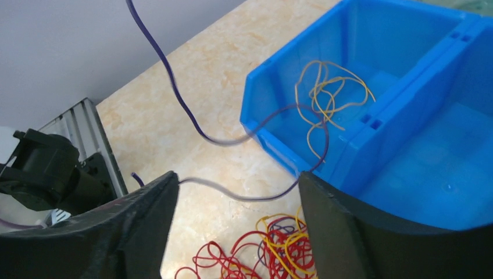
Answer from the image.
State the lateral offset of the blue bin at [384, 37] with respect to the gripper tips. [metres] right 0.196
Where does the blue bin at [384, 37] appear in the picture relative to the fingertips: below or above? above
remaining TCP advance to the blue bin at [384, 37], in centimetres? 25.1
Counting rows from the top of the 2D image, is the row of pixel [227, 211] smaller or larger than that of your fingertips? larger
